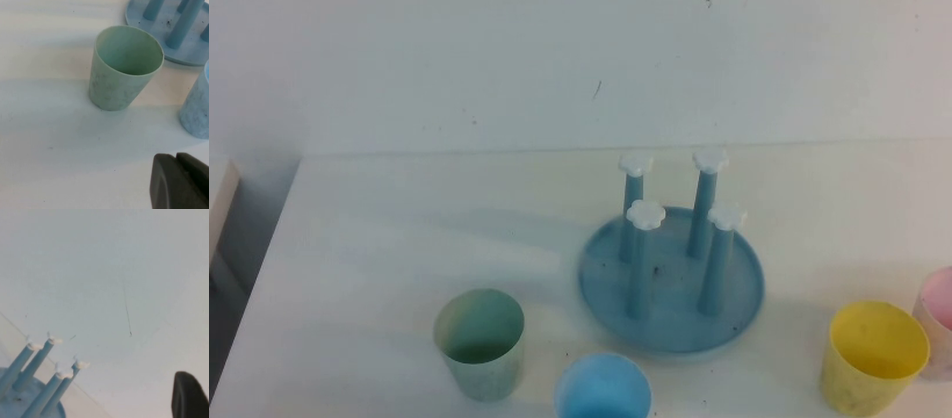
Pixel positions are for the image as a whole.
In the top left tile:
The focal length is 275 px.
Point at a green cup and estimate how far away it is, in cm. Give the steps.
Location: (124, 69)
Edges: (89, 97), (146, 32)
Span in pixels = sqrt((146 - 89)**2 + (97 - 32)**2) = 86 px
Actual span ~ 10.8 cm
Distance from the camera = focal length * actual span / span in pixels = 275 * 10.8 / 86 = 34.5 cm
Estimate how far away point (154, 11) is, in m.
0.483
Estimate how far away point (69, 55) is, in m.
0.424
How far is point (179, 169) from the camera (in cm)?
9.5
